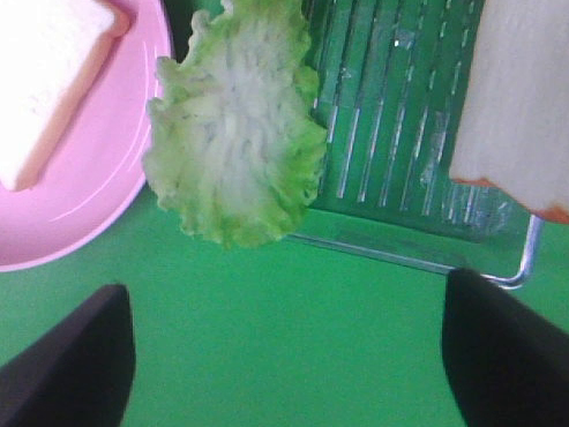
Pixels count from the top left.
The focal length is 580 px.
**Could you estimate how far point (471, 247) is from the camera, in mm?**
Measured from the camera, point (471, 247) is 298 millimetres away.

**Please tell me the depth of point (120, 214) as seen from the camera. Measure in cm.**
The estimated depth of point (120, 214) from the camera is 28.8 centimetres.

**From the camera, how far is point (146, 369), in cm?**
In camera coordinates, point (146, 369) has a depth of 33.0 centimetres.

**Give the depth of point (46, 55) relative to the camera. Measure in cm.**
The distance between the lens and point (46, 55) is 28.1 centimetres.

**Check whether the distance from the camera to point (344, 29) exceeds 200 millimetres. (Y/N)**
Y

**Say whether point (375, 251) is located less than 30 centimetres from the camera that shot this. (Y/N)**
Y

